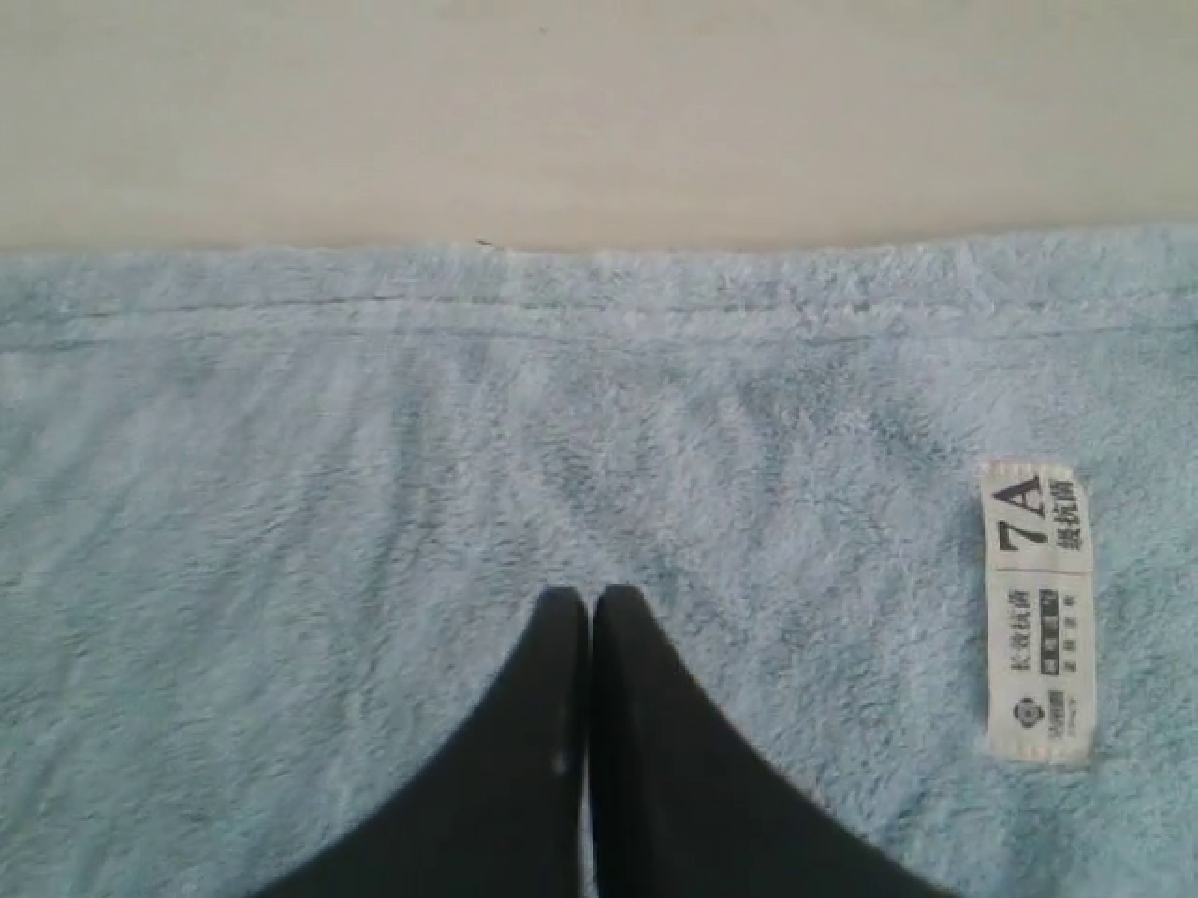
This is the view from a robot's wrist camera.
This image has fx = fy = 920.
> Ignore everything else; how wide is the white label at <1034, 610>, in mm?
Looks like 21 mm.
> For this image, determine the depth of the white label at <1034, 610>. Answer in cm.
About 18.7 cm from the camera.
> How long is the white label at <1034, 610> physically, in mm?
I'd say 59 mm.
